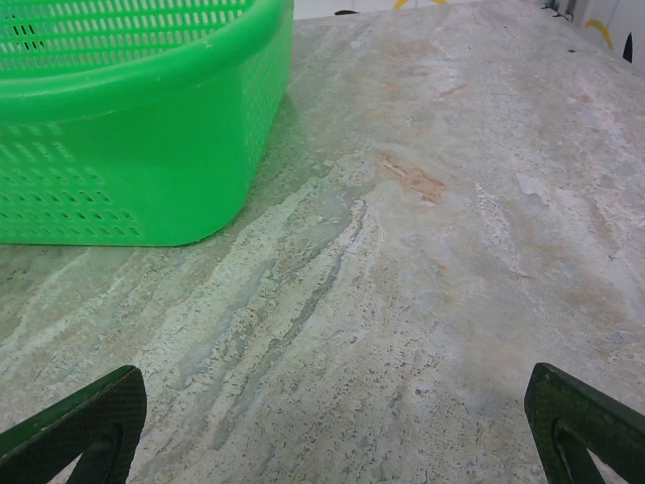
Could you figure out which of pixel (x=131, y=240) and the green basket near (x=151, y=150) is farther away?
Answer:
Pixel (x=131, y=240).
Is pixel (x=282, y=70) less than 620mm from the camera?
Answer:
Yes
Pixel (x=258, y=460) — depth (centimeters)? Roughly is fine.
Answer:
Roughly 12cm.
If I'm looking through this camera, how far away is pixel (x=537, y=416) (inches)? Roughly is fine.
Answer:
About 4in.
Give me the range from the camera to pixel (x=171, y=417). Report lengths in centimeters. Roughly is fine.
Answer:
Somewhere near 14cm.
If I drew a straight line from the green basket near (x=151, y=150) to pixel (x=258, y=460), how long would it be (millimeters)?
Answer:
I get 112mm.
